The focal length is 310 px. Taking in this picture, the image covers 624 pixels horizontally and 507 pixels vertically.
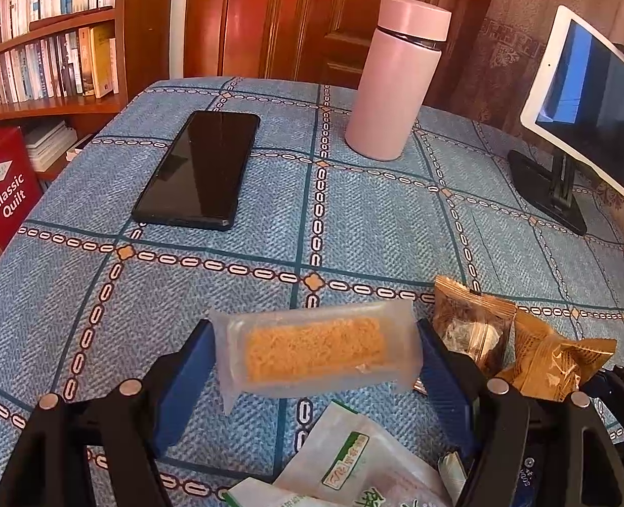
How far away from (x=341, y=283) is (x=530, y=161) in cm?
41.5

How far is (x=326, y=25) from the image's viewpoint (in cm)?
67.5

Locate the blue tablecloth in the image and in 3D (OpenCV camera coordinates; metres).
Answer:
(366,225), at (0.041, -0.021, 0.232)

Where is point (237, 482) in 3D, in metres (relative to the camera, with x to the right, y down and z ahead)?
(-0.034, 0.106, 0.112)

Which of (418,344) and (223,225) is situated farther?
(223,225)

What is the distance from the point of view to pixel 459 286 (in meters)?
0.19

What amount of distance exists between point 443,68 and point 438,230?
0.74m

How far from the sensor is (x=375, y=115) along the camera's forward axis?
266mm

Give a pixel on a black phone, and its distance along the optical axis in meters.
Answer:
[199,170], 0.233 meters

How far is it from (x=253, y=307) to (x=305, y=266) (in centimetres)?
4.4

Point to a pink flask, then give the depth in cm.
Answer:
(396,79), 23.3 cm

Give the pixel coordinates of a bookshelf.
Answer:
(37,28)

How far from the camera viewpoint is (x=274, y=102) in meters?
0.34

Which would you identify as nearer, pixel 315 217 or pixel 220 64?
pixel 315 217

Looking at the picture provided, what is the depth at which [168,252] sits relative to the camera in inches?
7.35

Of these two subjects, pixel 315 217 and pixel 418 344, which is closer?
pixel 418 344

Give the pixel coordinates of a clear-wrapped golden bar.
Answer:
(315,358)

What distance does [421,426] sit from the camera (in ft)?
0.47

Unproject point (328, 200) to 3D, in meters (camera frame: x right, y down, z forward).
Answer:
(0.013, -0.042, 0.244)

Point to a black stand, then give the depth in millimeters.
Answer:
(563, 179), 319 millimeters

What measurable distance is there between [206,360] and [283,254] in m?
0.11

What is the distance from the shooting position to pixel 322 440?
130 millimetres

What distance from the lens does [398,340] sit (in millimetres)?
108
